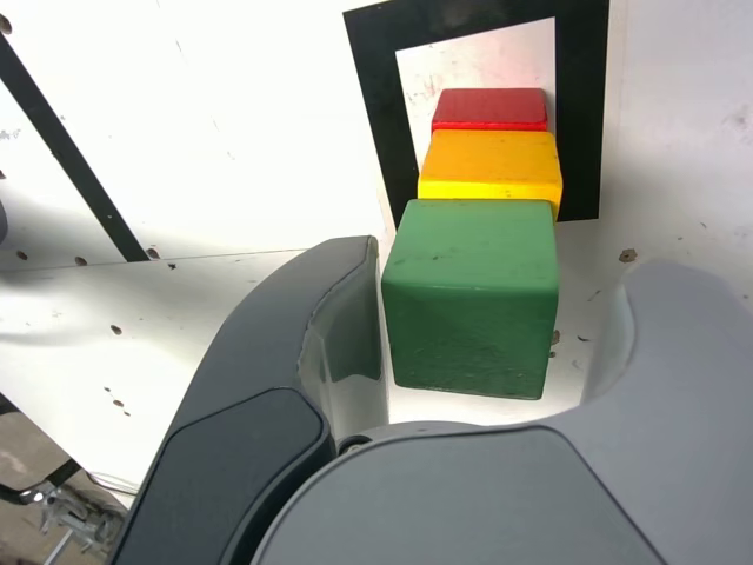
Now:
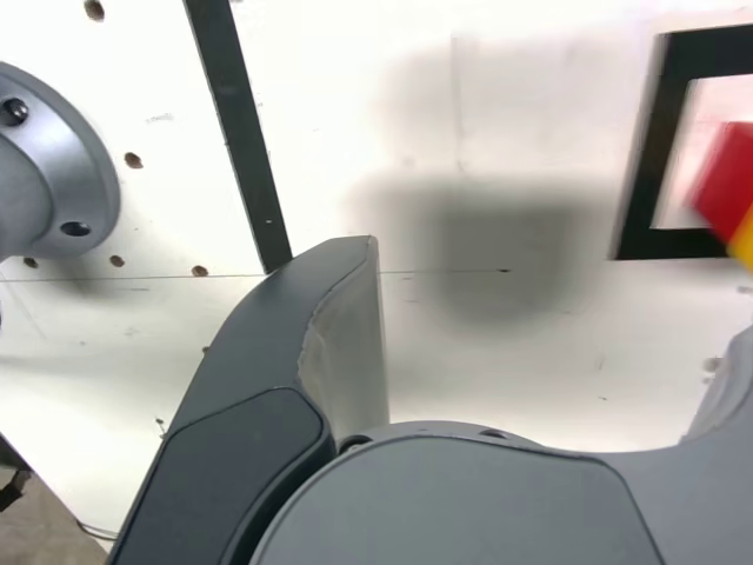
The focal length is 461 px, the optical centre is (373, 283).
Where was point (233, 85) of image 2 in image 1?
[37, 105]
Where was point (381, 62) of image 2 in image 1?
[132, 73]
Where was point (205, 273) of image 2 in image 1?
[84, 262]
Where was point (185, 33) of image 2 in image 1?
out of view
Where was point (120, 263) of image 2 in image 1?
[24, 257]
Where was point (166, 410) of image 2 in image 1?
[107, 379]
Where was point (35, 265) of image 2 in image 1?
out of view
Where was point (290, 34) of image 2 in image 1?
[56, 57]
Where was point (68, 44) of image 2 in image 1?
out of view
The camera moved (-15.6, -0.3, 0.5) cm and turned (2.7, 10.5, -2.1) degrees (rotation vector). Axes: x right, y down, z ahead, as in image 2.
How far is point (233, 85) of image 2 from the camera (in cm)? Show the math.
Same point in image 1: (37, 105)
Lens distortion: small
With the camera's turn undone = (37, 105) rotated by (-2.7, -10.5, 2.1) degrees = (-97, 86)
Parallax in x = -97 - 233 = -330 px
Pixels from centre = -97 - 373 = -470 px
Depth = (focal length × move right - pixels from centre × move ahead) / parallax = (461 × (-15.6) - (-470) × 0.5) / (-330) = (-7191.6 - (-235)) / (-330) = -6956.6 / (-330) = 21.1 cm
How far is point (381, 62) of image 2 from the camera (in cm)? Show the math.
Same point in image 1: (132, 73)
Lens distortion: small
With the camera's turn undone = (132, 73) rotated by (-2.7, -10.5, 2.1) degrees = (28, 64)
Parallax in x = 28 - 381 = -353 px
Pixels from centre = 28 - 373 = -345 px
Depth = (focal length × move right - pixels from centre × move ahead) / parallax = (461 × (-15.6) - (-345) × 0.5) / (-353) = (-7191.6 - (-172.5)) / (-353) = -7019.1 / (-353) = 19.9 cm
